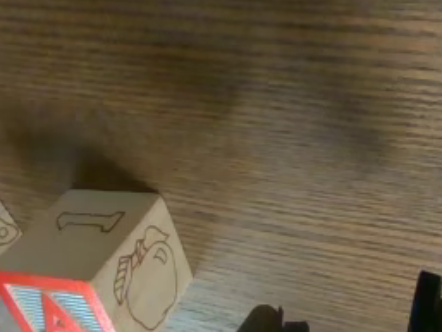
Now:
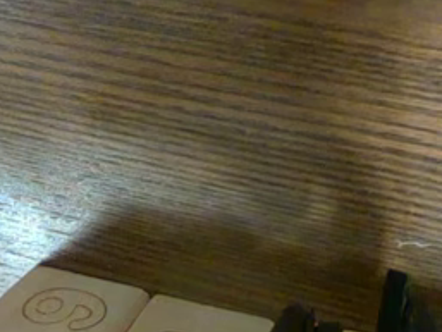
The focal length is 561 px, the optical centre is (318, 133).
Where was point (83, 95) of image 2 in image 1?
out of view
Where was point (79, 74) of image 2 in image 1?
out of view
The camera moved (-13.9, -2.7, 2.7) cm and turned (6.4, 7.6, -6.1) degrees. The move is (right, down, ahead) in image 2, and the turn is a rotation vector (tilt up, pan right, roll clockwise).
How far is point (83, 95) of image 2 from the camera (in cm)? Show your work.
Same point in image 1: out of view, so can't triangulate
Estimated depth: about 10.8 cm
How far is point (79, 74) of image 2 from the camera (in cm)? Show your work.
Same point in image 1: out of view, so can't triangulate
Estimated depth: about 10.7 cm
